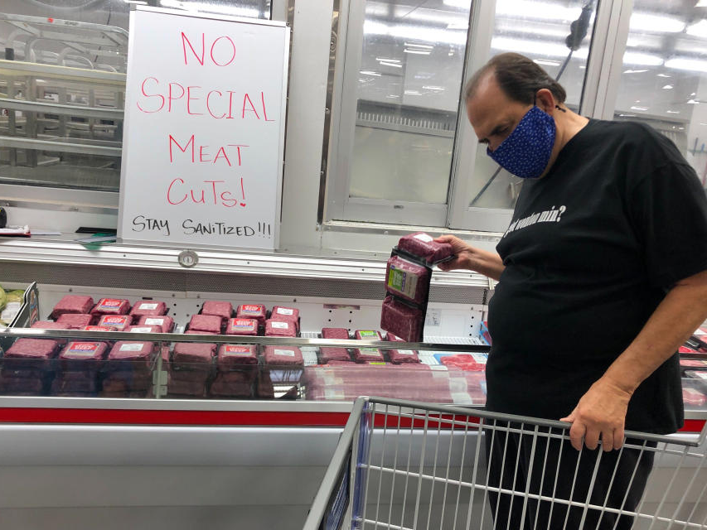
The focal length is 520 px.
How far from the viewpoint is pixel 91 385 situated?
1580 mm

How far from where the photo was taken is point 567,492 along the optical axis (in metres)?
1.26

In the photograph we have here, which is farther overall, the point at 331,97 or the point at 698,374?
the point at 331,97

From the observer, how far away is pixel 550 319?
123 centimetres

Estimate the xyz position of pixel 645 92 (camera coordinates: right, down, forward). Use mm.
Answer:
(1648, -976, 2964)

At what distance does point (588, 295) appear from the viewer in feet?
3.89

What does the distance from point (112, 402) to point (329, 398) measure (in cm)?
65

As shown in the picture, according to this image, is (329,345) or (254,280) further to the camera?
(254,280)

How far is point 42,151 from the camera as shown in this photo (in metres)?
2.53

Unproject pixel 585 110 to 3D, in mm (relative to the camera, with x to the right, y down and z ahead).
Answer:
(1298, -865, 2933)

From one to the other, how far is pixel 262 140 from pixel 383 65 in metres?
0.87

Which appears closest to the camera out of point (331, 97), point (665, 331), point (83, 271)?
point (665, 331)

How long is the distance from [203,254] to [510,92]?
4.74 ft

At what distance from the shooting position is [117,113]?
2502 mm

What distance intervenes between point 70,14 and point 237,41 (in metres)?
0.88

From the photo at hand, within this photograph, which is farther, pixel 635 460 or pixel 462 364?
pixel 462 364

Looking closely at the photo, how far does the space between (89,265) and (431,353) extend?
56.6 inches

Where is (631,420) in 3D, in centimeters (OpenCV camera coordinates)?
(66, 37, 124)

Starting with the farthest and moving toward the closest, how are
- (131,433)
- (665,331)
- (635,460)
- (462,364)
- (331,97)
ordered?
(331,97) > (462,364) > (131,433) > (635,460) > (665,331)

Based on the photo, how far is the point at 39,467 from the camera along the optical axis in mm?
1537

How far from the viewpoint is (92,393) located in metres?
1.56

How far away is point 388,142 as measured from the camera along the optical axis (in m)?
2.86

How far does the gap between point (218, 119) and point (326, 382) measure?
129 cm
